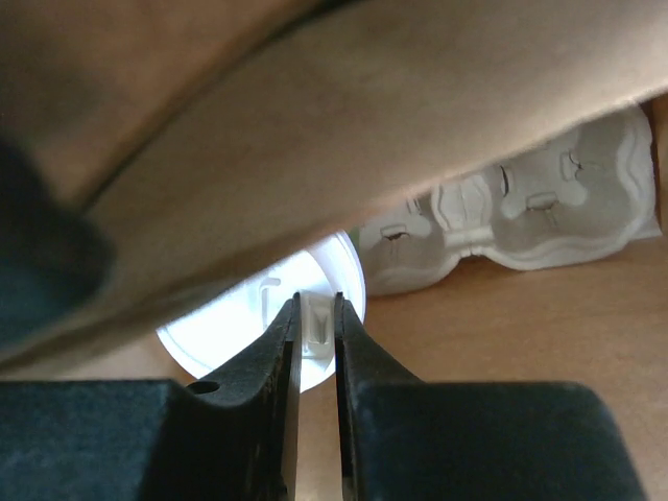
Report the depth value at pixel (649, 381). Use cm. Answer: 16.8
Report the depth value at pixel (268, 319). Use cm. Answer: 15.3
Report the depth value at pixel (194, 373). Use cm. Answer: 16.5
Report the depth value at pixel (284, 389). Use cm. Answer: 8.4
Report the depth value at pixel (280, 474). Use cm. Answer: 7.8
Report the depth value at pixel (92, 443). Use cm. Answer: 3.1
